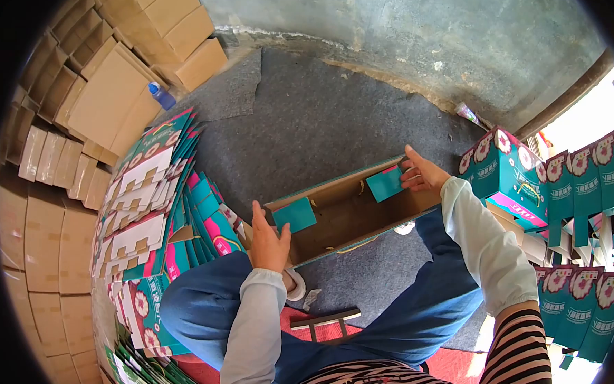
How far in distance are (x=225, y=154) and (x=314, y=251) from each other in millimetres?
516

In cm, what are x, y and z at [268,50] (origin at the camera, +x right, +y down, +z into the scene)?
(-21.0, -73.4, 91.1)

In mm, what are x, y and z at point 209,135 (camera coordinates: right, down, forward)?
(-430, -249, 839)

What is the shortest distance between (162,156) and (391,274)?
34.78 inches

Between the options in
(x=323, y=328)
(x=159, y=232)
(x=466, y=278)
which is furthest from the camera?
(x=323, y=328)

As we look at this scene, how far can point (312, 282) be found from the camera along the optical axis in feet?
2.202

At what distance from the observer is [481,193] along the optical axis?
1.688ft

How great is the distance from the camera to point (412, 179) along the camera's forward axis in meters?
0.459

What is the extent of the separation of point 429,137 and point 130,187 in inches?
46.95

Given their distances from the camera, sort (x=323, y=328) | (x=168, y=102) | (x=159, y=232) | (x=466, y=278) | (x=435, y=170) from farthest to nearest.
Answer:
(x=168, y=102)
(x=323, y=328)
(x=159, y=232)
(x=435, y=170)
(x=466, y=278)

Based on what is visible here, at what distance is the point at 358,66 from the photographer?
85.6 cm

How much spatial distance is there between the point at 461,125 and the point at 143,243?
1.268 metres

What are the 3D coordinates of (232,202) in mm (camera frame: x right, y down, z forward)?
(-279, 38, 762)

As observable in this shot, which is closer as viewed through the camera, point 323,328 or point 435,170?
point 435,170

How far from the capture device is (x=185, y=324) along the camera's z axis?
250 mm

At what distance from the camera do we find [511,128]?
590 millimetres

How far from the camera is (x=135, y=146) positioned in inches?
28.29

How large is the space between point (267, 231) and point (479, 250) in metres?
0.372

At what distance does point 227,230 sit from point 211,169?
28.8 centimetres

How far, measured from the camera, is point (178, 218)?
51.7 centimetres

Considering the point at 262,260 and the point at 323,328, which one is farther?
the point at 323,328

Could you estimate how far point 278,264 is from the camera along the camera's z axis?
1.194 feet

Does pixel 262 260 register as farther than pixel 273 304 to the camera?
Yes
